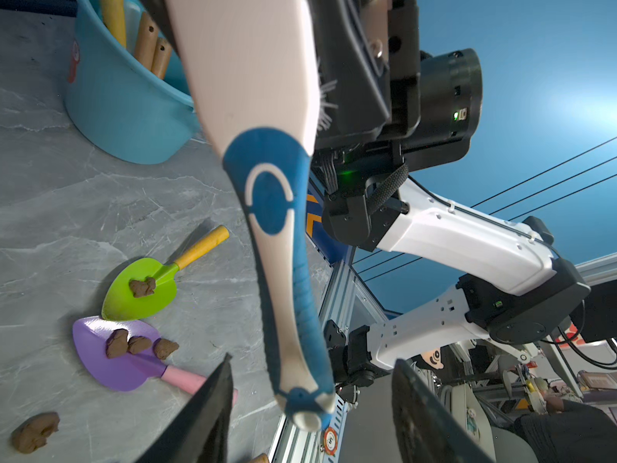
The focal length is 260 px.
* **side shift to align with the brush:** 0.5 in left.
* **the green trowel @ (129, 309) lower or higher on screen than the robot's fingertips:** Higher.
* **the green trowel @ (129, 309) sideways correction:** 9.4 in left.
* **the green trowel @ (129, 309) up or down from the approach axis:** Down.
